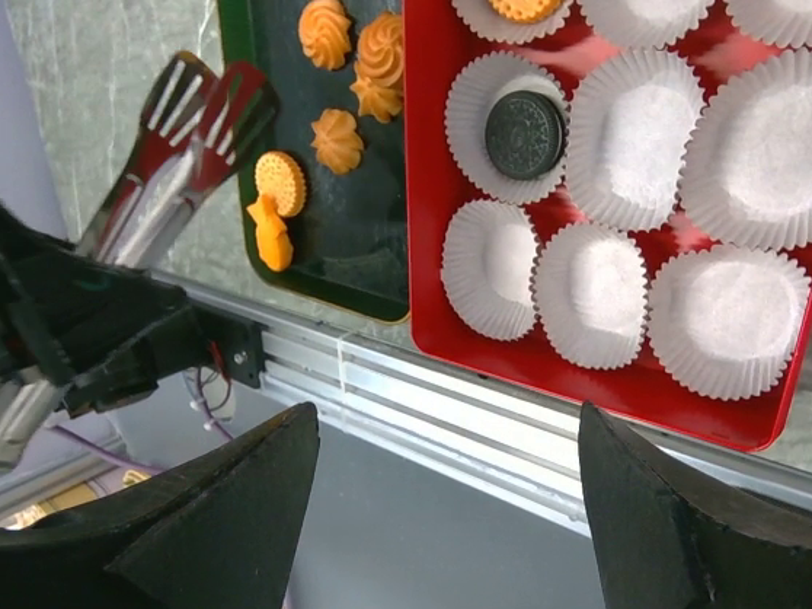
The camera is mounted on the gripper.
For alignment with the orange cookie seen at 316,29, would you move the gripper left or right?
left
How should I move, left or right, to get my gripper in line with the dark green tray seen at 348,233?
left
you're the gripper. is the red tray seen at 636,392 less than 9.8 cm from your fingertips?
Nope.
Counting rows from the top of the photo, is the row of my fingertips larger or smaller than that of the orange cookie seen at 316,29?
Larger.
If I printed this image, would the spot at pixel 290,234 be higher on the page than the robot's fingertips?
Yep.
